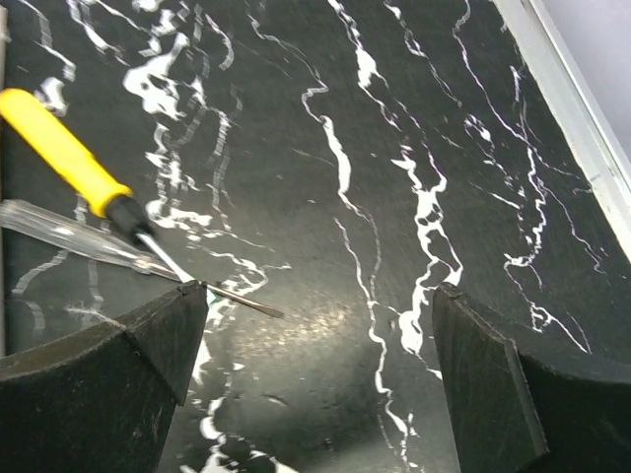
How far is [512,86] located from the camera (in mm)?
273

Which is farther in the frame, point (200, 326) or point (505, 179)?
point (505, 179)

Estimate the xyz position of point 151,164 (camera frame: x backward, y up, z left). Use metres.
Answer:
(-0.229, 0.038, 0.086)

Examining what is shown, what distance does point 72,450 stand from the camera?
76 mm

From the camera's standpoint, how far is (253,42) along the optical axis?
0.860ft

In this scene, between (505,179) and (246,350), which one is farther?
(505,179)

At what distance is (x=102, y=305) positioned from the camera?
202 millimetres

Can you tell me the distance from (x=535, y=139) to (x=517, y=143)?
14mm

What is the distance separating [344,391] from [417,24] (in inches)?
9.32

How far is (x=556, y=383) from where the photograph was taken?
0.06 metres

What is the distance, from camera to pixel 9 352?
191 mm

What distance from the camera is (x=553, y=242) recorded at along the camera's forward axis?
0.24 meters

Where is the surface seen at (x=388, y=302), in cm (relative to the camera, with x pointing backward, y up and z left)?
(-21.6, -3.3, -3.8)

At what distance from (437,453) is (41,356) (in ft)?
0.57

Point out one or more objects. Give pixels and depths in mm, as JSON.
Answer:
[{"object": "aluminium rail", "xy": [610, 187], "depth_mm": 255}]

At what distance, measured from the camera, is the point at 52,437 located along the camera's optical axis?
0.07 metres

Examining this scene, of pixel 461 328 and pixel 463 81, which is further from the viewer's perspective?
pixel 463 81

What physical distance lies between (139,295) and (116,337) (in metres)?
0.12
